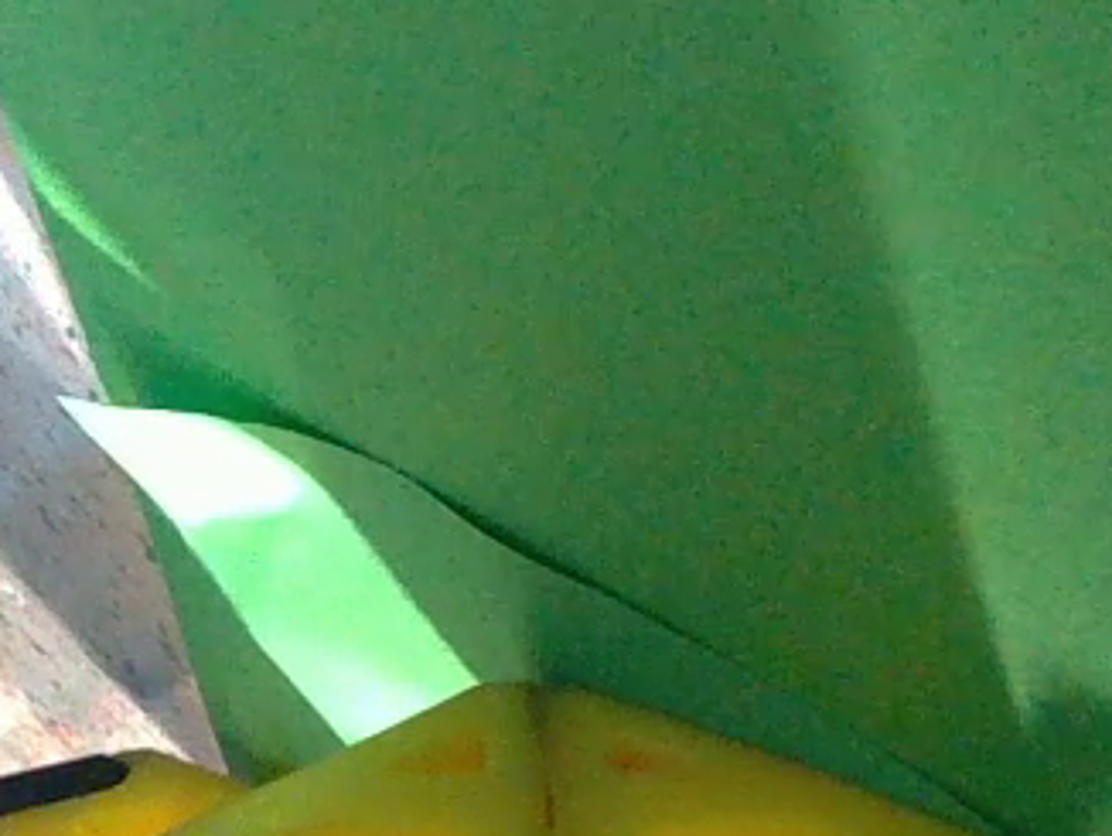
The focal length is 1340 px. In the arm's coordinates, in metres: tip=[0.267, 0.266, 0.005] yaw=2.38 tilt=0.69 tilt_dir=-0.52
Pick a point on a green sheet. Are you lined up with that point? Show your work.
Green sheet: pixel (844, 15)
Spot straight below the gripper: (571, 743)
Error right in the picture ≈ 0.015 m
Error up in the picture ≈ 0.060 m
Picture right, in the arm's axes = (cos(yaw), sin(yaw)) = (cos(2.38), sin(2.38)) = (-0.724, 0.690)
Picture up, in the arm's axes = (-sin(yaw), cos(yaw)) = (-0.690, -0.724)
Move = error right * picture right + error up * picture up = 0.015 * (-0.724, 0.690) + 0.060 * (-0.690, -0.724) = (-0.052, -0.033) m
New position = tip + move = (0.267, 0.266) + (-0.052, -0.033) = (0.215, 0.233) m
Length of the move = sqrt((-0.052)^2 + (-0.033)^2) = 0.062 m
Lined up (within 0.02 m)? 0.062 >= 0.02, so no
